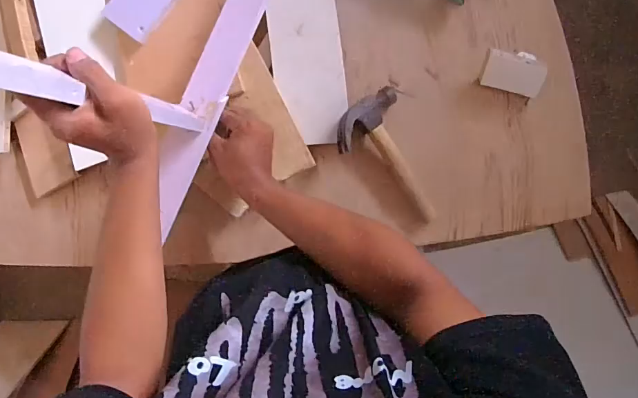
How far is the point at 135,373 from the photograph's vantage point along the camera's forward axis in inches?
13.56

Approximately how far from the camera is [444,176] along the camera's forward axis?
0.683 metres

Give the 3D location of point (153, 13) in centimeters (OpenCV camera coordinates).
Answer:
(-24.7, -29.2, 58.0)

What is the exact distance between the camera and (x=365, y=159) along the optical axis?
679 millimetres

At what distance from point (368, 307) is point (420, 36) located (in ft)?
1.498

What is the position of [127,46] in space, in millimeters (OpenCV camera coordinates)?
(-300, -250, 604)

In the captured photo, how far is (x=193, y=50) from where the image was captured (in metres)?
0.649

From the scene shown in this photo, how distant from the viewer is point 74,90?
0.287m

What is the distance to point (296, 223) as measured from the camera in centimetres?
54.3

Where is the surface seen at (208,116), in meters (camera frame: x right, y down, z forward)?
(-0.148, -0.114, 0.557)

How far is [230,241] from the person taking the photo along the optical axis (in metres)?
0.710

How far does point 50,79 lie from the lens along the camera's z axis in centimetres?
26.0

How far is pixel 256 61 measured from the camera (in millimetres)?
628
